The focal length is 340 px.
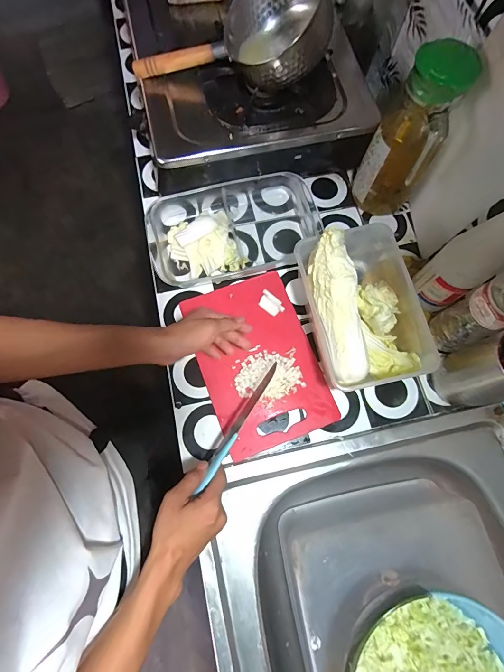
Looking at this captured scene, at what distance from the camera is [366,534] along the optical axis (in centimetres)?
46.7

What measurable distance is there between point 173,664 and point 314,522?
99.8 cm

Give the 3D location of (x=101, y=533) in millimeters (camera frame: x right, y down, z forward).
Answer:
(-160, 210, 363)

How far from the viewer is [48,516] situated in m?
0.313

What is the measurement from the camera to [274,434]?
1.738 feet

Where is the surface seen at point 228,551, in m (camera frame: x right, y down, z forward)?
(-0.033, 0.306, 0.485)

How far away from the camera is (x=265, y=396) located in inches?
20.77

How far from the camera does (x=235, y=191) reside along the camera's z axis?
0.620 meters

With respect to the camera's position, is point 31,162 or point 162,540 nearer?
point 162,540

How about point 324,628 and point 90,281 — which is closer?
point 324,628

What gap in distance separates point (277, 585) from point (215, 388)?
1.061ft

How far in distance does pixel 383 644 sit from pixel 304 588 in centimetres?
10.1

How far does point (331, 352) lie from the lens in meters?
0.486

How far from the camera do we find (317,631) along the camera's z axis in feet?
1.420

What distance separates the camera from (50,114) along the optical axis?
64.23 inches

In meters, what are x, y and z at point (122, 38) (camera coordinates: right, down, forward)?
(-0.284, -0.651, 0.746)

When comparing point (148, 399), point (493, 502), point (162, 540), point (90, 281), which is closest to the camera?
point (162, 540)

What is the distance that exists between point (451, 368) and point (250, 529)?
1.259 feet

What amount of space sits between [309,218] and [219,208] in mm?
167

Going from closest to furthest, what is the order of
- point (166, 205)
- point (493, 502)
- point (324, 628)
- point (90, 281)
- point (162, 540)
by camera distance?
point (162, 540) < point (324, 628) < point (493, 502) < point (166, 205) < point (90, 281)

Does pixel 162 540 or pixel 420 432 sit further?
pixel 420 432

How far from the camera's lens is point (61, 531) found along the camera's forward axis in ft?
1.042

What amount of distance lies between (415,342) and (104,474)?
0.472 metres
